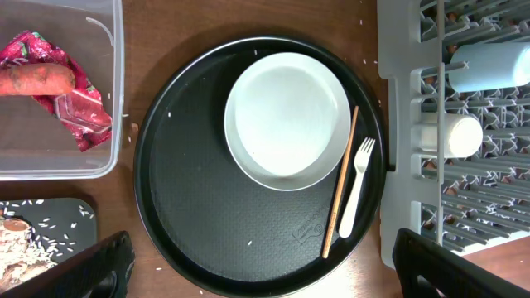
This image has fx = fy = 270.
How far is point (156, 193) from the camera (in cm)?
33.3
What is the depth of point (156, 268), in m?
0.342
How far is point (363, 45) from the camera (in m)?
0.421
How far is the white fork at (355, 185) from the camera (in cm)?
42.6
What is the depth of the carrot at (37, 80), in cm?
27.0
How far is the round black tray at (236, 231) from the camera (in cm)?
38.7
